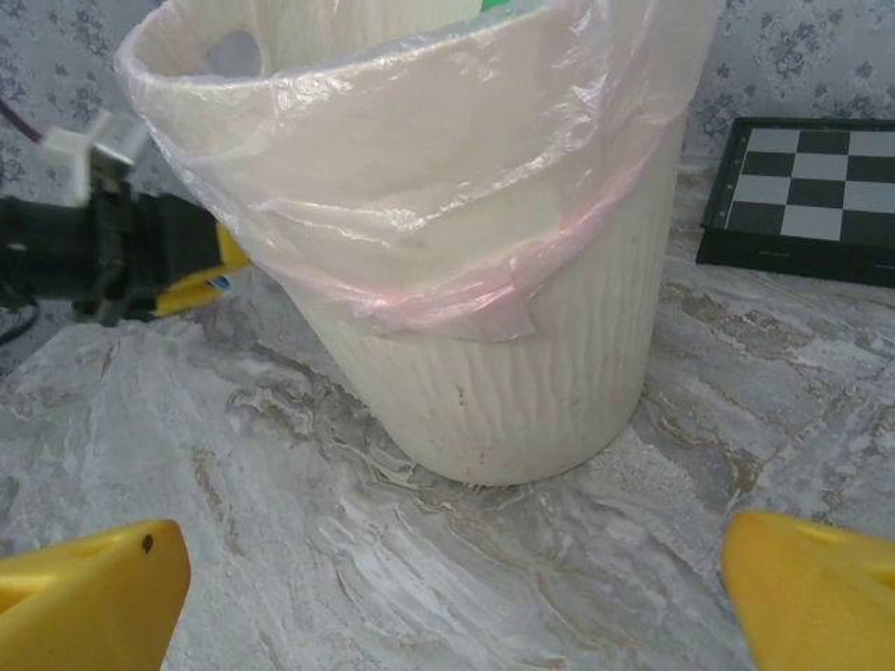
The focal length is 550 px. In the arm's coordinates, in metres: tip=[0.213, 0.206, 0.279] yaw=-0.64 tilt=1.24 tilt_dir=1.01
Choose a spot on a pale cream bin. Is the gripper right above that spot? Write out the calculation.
Pale cream bin: at (477, 252)
Going straight down, the gripper lands: below the image
Gap right in the image ≈ 0.003 m
Gap up in the image ≈ 0.127 m
Image right, in the arm's axes = (cos(yaw), sin(yaw)) = (cos(-0.64), sin(-0.64)) = (0.802, -0.597)
Image up, in the arm's axes = (-sin(yaw), cos(yaw)) = (0.597, 0.802)
Move = gap right × image right + gap up × image up = 0.003 × (0.802, -0.597) + 0.127 × (0.597, 0.802) = (0.078, 0.100) m
Goal = tip + move = (0.213, 0.206) + (0.078, 0.100) = (0.291, 0.306) m
Length of the move = √(0.078² + 0.100²) = 0.127 m
Lined up (within 0.02 m)? 0.127 ≥ 0.02, so no
